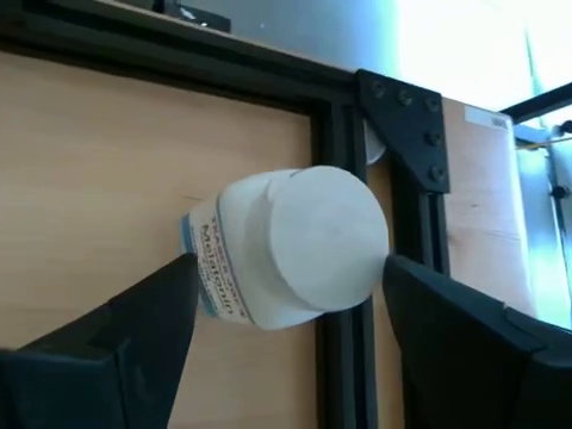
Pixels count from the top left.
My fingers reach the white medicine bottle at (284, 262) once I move 3mm to the left, 9mm up and 7mm back.
